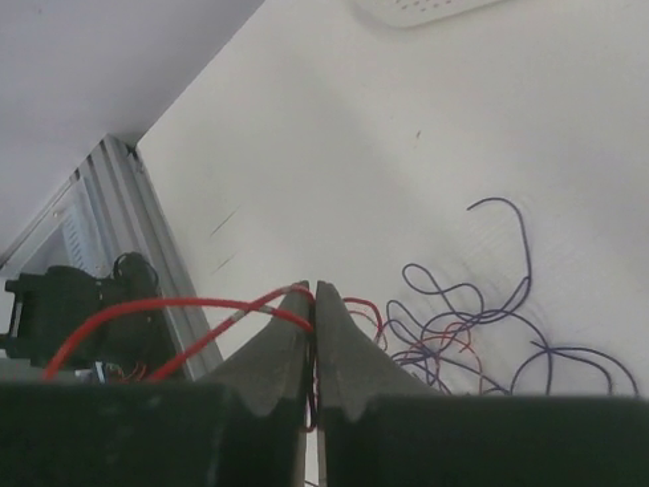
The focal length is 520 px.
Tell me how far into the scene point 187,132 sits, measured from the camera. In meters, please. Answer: Approximately 0.622 m.
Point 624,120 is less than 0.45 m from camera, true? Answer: Yes.
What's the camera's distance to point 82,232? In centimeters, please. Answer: About 67.7 cm.
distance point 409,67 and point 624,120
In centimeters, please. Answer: About 18.6 cm.
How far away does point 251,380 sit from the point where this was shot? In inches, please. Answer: About 3.2 in.
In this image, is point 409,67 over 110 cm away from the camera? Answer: No.
